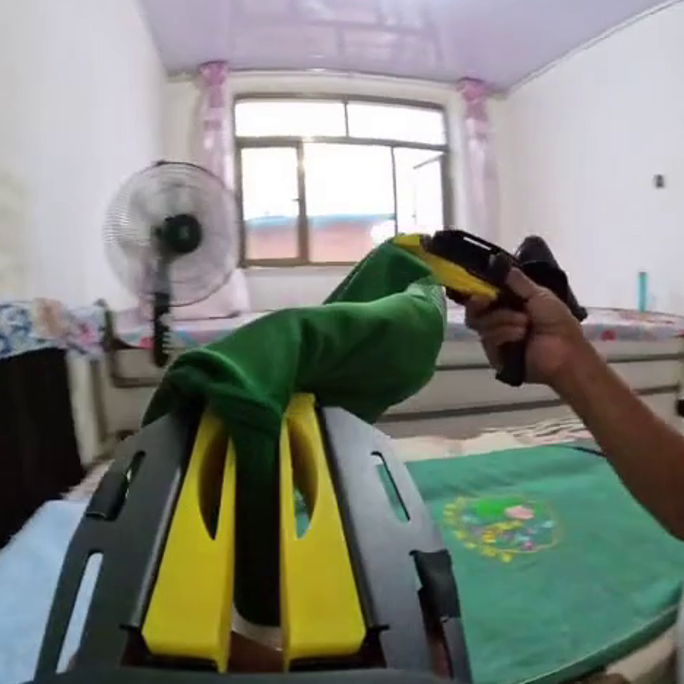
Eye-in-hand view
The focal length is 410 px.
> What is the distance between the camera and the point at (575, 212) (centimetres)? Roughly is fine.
362
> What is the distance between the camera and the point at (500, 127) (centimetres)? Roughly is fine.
435
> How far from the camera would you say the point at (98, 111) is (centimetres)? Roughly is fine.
186
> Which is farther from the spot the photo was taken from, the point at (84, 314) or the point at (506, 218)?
point at (506, 218)
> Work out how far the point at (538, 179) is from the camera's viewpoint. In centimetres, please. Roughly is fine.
402
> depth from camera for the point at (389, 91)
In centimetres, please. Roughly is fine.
417
